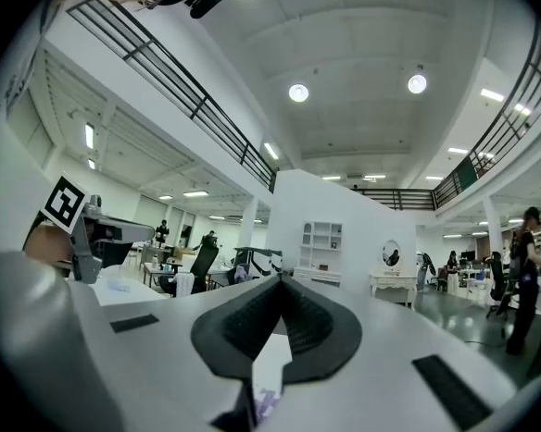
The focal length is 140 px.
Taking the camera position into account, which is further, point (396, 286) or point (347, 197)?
point (347, 197)

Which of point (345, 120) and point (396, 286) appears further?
point (345, 120)

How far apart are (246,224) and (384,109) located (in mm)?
6438

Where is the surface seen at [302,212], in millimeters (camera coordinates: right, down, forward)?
(1146, -129, 4961)

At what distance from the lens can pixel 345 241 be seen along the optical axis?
419.8cm

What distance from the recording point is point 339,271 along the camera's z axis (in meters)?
4.026

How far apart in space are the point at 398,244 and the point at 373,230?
1.066 m

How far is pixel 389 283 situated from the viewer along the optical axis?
3203mm

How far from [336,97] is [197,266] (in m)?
6.095

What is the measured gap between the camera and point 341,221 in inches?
173.98

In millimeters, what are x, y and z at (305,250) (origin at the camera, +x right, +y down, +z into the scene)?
(1153, 1158, 4565)

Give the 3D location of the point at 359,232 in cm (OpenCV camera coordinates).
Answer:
(294.1, 57.4, 412.9)

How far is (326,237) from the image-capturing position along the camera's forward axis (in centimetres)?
447.2

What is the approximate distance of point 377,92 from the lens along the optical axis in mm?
2860

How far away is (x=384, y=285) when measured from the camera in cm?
324.4

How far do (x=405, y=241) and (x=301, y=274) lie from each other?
3.784m

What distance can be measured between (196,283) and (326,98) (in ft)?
20.107

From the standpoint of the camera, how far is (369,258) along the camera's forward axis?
12.580 feet

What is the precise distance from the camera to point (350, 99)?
11.320 ft

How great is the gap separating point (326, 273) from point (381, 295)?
1.895 m
